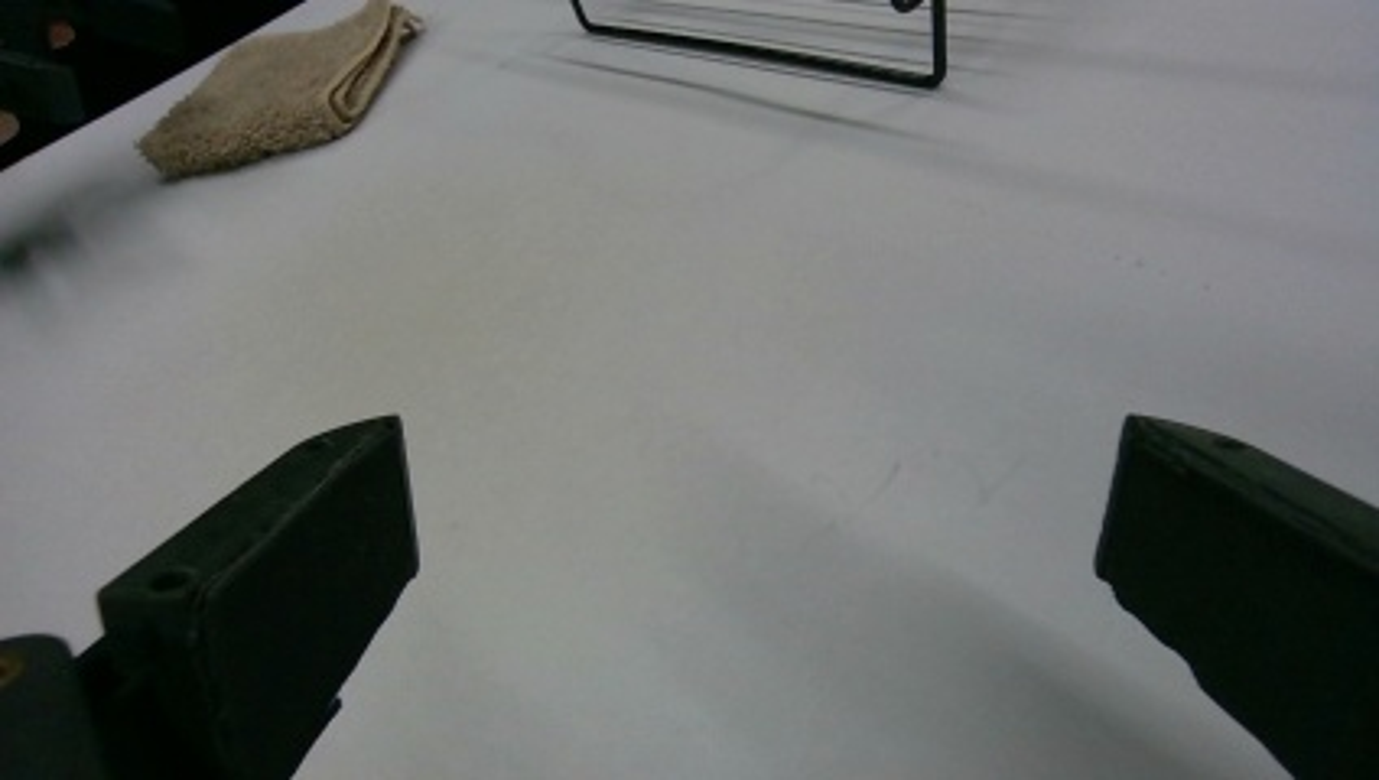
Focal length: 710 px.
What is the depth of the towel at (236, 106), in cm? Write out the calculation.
Physical span ≈ 15.3 cm
Endpoints: (144, 134), (399, 57)
Span in pixels = √((399 − 144)² + (134 − 57)²) = 266 px
Distance from the camera = focal length × physical span / span in pixels = 710 × 15.3 / 266 = 40.8 cm
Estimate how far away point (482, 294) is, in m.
0.236
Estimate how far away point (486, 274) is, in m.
0.243
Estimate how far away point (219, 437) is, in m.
0.228
